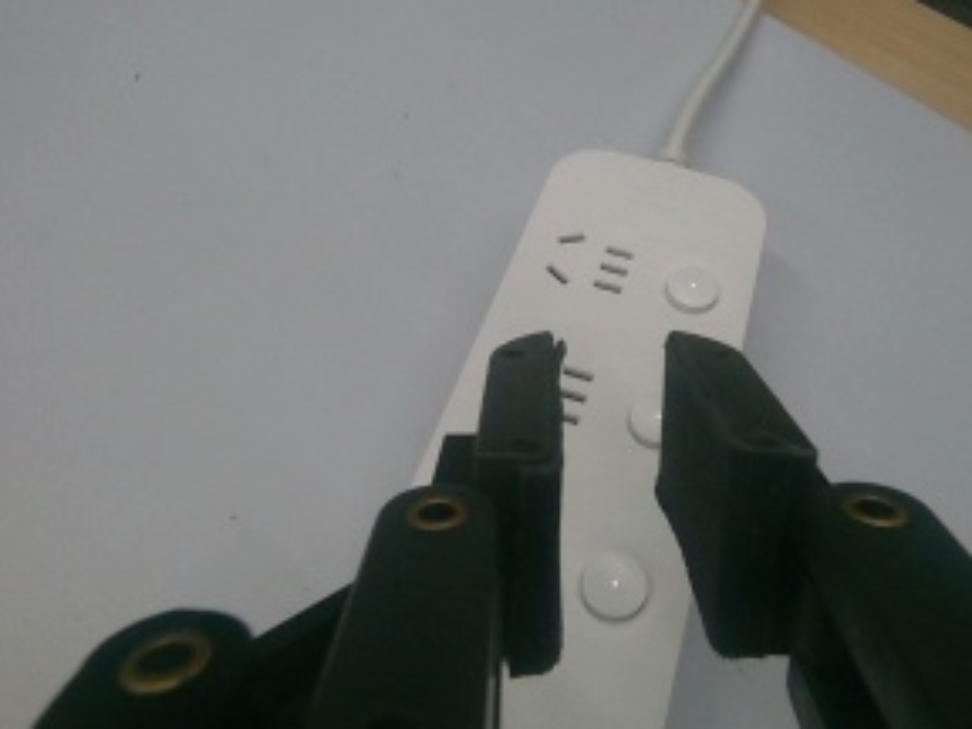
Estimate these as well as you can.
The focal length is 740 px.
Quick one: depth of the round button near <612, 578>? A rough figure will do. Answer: Approximately 6 in.
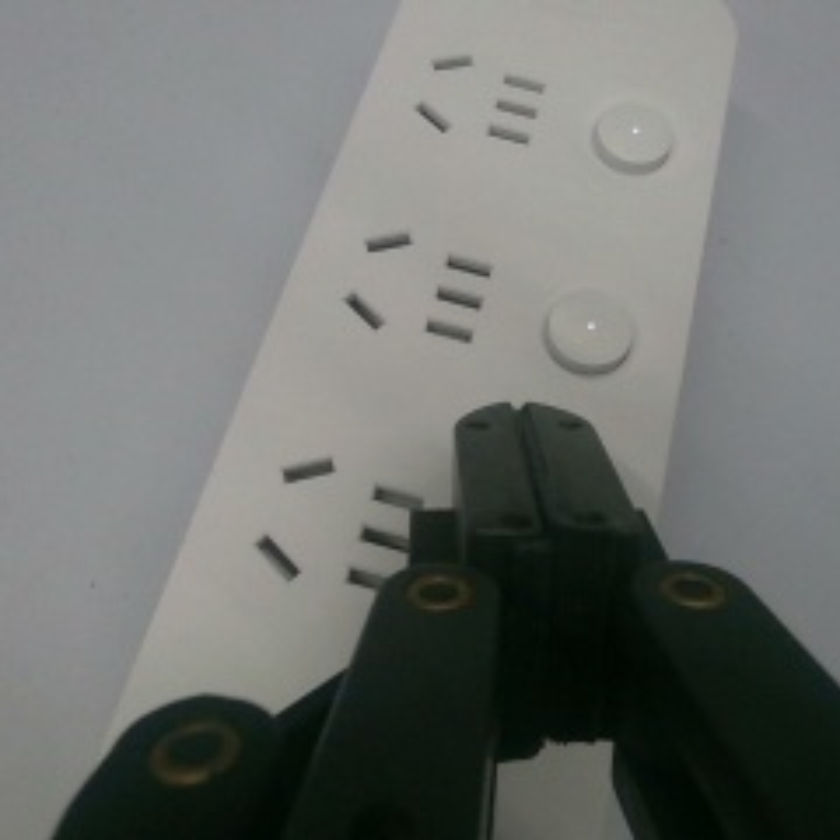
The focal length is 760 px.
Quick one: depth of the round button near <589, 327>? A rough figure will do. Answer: Approximately 5 in.
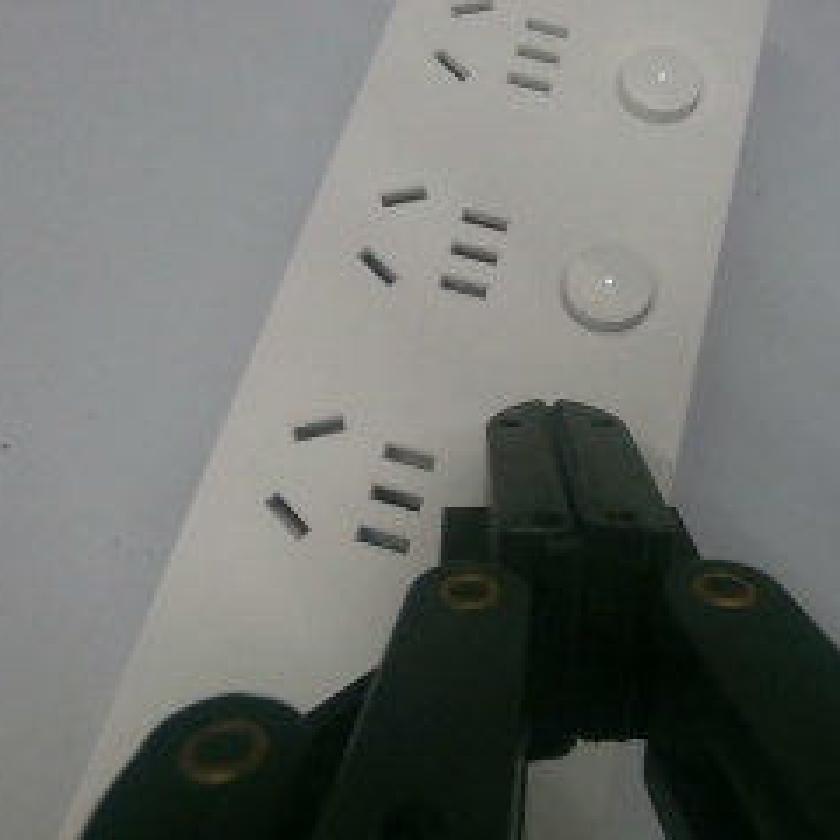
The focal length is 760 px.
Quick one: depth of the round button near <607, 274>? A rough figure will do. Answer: Approximately 4 in.
